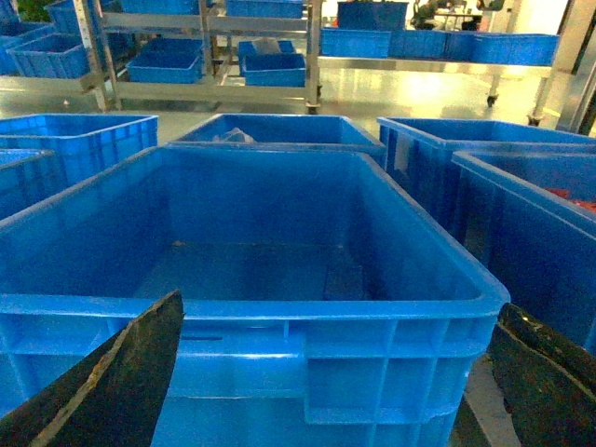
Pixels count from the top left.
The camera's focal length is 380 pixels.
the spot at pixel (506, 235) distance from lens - 17.3 inches
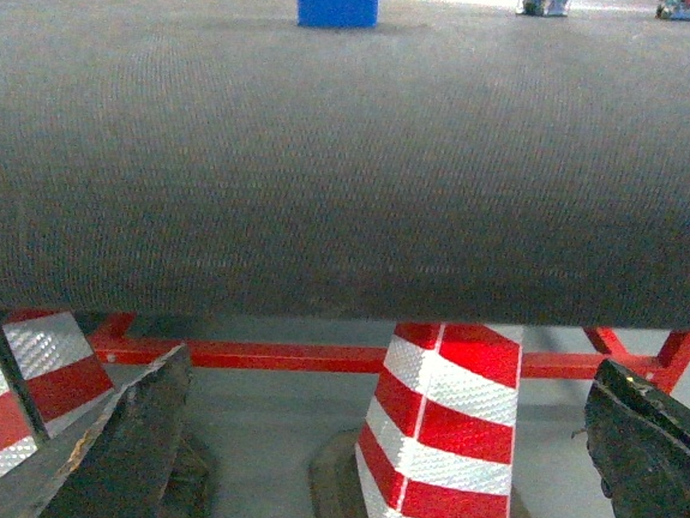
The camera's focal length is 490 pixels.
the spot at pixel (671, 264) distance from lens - 5.9 inches
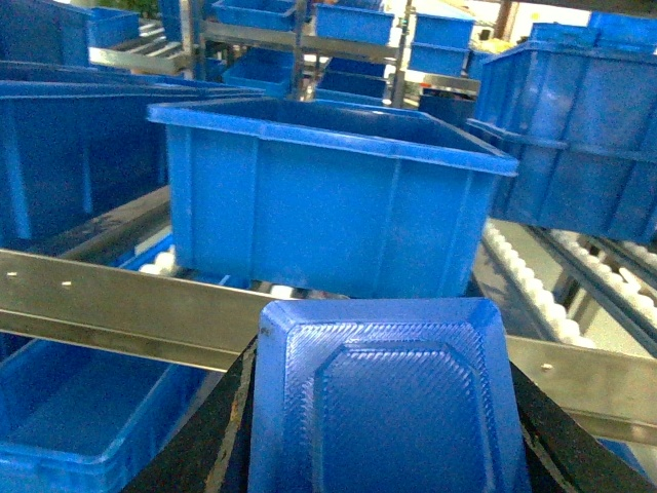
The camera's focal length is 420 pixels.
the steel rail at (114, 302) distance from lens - 16.0 inches
